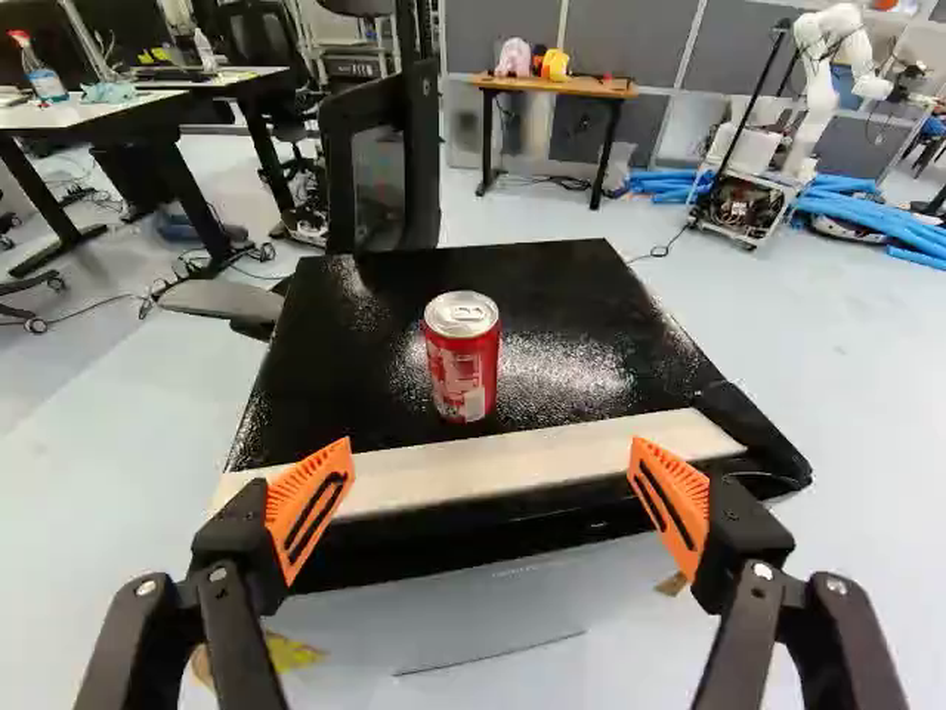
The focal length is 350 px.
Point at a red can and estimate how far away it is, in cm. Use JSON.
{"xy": [461, 318], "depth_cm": 26.4}
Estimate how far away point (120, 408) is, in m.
1.27
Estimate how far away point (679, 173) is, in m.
2.76
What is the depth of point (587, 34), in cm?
229.6
